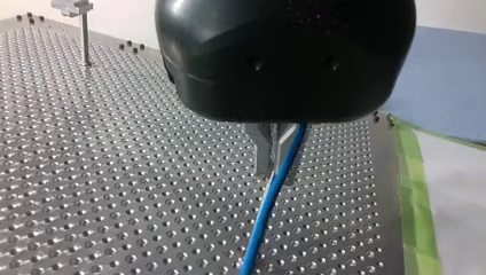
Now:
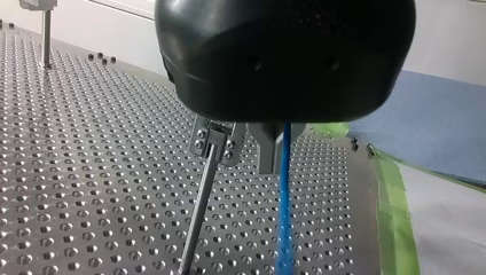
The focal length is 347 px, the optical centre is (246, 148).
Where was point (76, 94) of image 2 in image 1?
[121, 93]
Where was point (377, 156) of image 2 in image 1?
[397, 126]
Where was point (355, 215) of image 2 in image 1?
[379, 192]
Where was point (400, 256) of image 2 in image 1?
[419, 228]
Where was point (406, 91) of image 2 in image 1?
[425, 49]
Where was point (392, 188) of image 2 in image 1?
[412, 160]
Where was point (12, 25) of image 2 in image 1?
[42, 18]
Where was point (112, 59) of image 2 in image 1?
[141, 46]
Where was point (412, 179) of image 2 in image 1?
[429, 147]
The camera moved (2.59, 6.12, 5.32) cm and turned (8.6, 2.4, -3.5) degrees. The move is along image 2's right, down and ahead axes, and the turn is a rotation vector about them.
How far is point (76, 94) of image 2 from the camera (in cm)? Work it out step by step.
In image 1: (121, 93)
Lens distortion: small
Without the rotation = (121, 93) rotated by (-8.6, -2.4, 3.5) degrees = (108, 137)
Parallax in y = 137 - 94 = 43 px
Pixels from centre = 137 - 148 = -11 px
Depth = (focal length × move down - pixels from centre × move ahead) / parallax = (347 × 6.12 - (-11) × 5.32) / 43 = (2123.64 - (-58.52)) / 43 = 2182.16 / 43 = 50.7 cm
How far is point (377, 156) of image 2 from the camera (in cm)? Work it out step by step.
In image 1: (397, 126)
Lens distortion: small
Without the rotation = (397, 126) rotated by (-8.6, -2.4, 3.5) degrees = (380, 187)
Parallax in y = 187 - 156 = 31 px
Pixels from centre = 187 - 148 = 39 px
Depth = (focal length × move down - pixels from centre × move ahead) / parallax = (347 × 6.12 - 39 × 5.32) / 31 = (2123.64 - 207.48) / 31 = 1916.16 / 31 = 61.8 cm
